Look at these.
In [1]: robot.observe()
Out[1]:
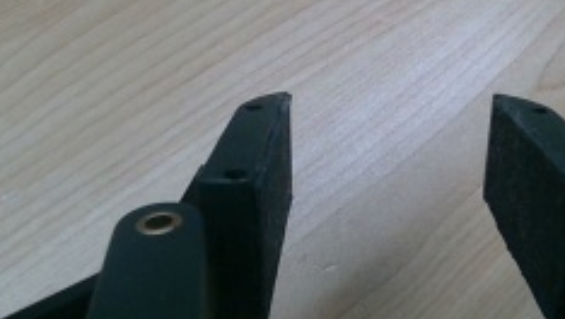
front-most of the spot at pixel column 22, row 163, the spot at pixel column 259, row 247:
spot at pixel column 259, row 247
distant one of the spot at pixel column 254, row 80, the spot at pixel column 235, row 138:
spot at pixel column 254, row 80
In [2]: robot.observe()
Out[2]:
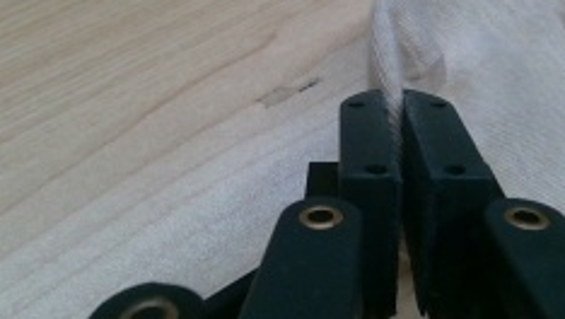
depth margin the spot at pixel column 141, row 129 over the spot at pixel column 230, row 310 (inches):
3
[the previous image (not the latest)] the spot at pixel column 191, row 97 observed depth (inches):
7
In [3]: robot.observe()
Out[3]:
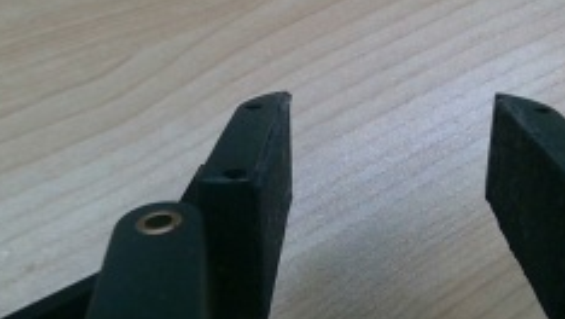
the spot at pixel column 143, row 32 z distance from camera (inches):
7
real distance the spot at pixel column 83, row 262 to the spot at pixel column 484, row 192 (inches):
4
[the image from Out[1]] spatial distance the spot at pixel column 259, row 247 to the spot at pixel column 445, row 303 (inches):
3
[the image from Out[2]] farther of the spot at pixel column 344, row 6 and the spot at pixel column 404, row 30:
spot at pixel column 344, row 6
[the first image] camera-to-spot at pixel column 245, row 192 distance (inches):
3
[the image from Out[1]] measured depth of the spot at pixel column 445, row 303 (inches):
5
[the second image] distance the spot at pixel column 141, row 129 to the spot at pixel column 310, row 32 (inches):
2
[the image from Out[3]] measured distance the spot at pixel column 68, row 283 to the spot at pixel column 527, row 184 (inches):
4
